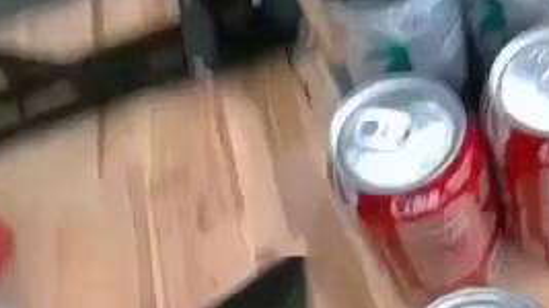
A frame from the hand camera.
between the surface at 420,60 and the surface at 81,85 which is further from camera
The surface at 81,85.
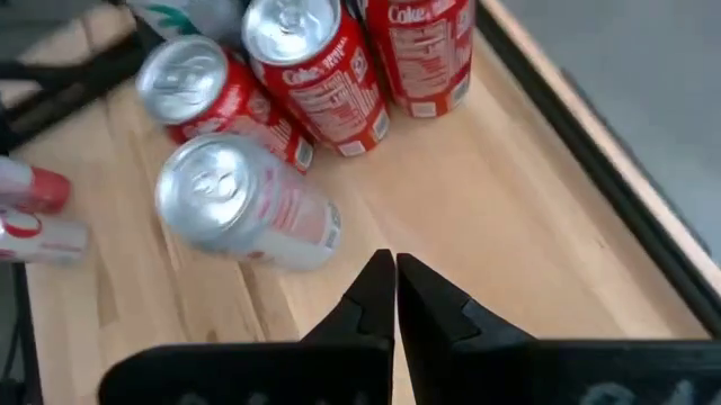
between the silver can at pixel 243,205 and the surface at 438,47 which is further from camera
The surface at 438,47.
